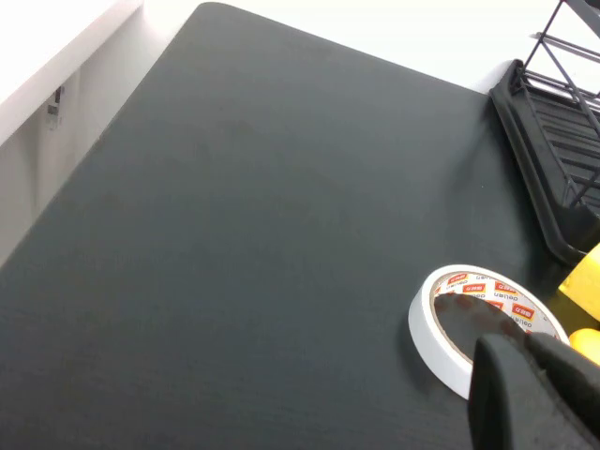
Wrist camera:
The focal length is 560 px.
closest to cam between the point at (30, 69) and the point at (170, 215)? The point at (170, 215).
I want to know how far the point at (71, 111) is from the camera. Use inches. Round it. Approx. 28 in.
i need the depth for the point at (187, 216)
Use inches. Round it. Approx. 14 in.
Depth estimate for the point at (172, 427), please. Use inches. Round it. Approx. 10 in.
Given 14 in, is the point at (488, 177) nearer the camera than that? No.
Depth reading at the point at (539, 18) (inches)? Round it. Approx. 24 in.
How far is the point at (187, 216) from the point at (172, 427) (inches)? Round it. Approx. 6 in.
How far does the point at (488, 177) sit from the point at (539, 18) (inches)? Round it. Approx. 9 in.
